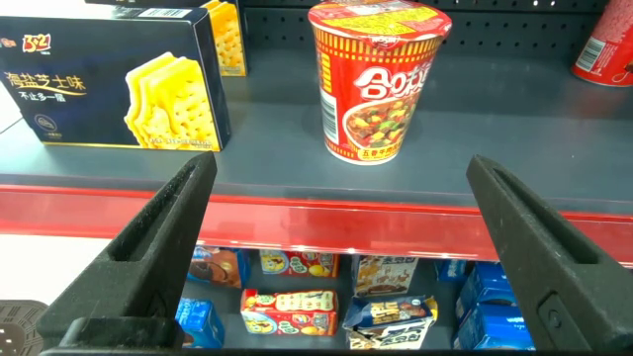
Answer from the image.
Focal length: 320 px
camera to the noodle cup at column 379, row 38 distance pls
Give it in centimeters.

18.0 centimeters.

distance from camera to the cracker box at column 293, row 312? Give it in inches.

19.7 inches.

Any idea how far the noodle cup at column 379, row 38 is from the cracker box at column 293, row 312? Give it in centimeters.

43.3 centimeters.

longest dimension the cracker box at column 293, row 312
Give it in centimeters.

14.8 centimeters.

